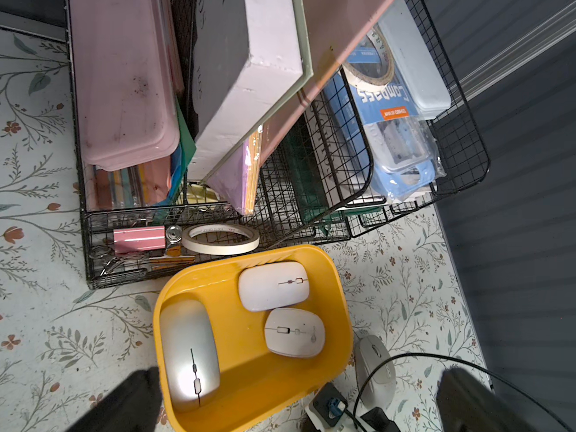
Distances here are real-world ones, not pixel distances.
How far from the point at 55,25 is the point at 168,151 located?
0.291 metres

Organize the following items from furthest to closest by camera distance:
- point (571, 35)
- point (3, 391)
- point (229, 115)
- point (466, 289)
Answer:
point (466, 289) > point (571, 35) > point (3, 391) > point (229, 115)

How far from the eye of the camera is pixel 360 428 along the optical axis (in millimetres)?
318

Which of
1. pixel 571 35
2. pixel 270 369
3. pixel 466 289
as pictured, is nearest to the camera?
pixel 270 369

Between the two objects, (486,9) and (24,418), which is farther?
(486,9)

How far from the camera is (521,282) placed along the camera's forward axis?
0.633 meters

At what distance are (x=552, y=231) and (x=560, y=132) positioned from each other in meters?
0.181

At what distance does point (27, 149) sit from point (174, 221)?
0.171 m

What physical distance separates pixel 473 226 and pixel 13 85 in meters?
0.859

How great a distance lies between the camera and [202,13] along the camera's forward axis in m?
0.244

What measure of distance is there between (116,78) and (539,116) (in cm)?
73.8

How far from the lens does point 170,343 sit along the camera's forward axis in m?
0.319

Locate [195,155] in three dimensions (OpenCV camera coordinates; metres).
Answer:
(-0.094, -0.057, 0.304)

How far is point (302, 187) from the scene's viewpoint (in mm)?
342

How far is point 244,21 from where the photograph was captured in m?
0.178

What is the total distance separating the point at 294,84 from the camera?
0.662ft

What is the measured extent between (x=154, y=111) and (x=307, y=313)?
0.962 feet

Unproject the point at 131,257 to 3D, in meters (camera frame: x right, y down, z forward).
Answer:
(-0.170, 0.042, 0.326)

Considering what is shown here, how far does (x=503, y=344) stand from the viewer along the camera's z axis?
0.667 metres

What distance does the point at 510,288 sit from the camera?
64.9 centimetres

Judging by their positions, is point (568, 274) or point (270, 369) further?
point (568, 274)

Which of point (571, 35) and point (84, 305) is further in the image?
point (571, 35)

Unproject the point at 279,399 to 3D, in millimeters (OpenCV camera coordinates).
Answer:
(-10, 194, 336)
